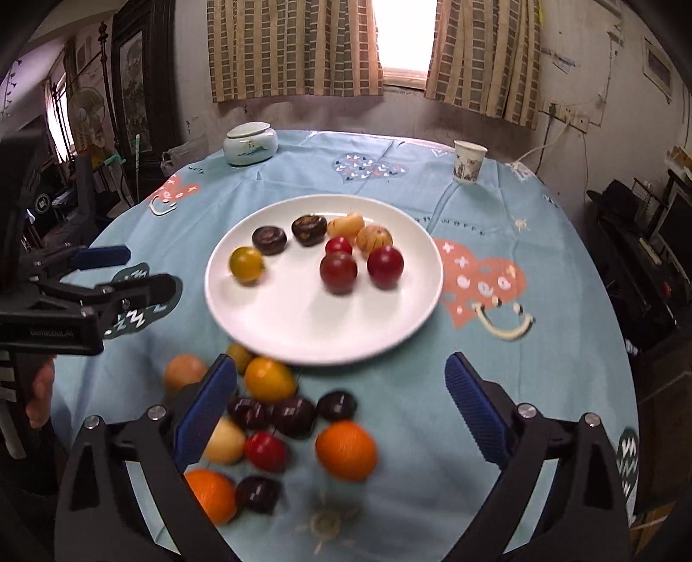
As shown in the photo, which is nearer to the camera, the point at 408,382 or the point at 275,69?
the point at 408,382

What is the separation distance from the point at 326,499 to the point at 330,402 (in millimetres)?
78

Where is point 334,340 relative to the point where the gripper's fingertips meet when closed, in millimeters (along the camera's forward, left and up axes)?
(107, 8, -16)

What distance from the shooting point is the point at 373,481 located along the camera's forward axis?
15.4 cm

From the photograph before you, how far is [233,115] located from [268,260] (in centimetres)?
134.6

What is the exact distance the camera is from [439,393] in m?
0.202

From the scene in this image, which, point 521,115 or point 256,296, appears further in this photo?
point 521,115

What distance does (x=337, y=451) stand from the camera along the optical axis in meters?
0.141

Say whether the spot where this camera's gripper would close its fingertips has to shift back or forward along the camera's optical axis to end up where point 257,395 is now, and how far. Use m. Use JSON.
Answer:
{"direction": "forward", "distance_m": 0.054}

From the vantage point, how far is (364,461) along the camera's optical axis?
140 mm

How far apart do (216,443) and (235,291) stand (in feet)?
0.546

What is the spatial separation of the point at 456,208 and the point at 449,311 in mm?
224

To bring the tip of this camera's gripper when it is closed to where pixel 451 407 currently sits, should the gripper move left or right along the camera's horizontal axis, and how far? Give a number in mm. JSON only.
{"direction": "right", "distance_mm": 90}

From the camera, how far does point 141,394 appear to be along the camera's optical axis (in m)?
0.188

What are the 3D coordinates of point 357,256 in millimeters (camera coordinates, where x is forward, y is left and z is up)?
(313, -17, 31)

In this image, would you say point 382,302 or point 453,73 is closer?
point 382,302

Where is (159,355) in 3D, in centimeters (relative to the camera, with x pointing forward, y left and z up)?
(22.0, 19.0, -7.5)

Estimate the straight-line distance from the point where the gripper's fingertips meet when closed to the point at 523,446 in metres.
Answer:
0.094

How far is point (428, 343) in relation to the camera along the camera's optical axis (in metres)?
0.239

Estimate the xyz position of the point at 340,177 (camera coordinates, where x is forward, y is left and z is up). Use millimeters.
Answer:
(493, 5, 206)

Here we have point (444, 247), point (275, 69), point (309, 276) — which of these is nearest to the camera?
point (309, 276)

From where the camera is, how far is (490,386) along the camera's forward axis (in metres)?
0.080

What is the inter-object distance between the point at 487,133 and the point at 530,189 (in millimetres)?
642

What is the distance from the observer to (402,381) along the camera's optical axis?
21.2 cm

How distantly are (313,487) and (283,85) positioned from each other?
1312 mm

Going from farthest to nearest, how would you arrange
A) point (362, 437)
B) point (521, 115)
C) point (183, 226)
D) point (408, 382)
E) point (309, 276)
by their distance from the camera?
point (521, 115), point (183, 226), point (309, 276), point (408, 382), point (362, 437)

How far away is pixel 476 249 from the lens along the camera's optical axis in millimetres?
332
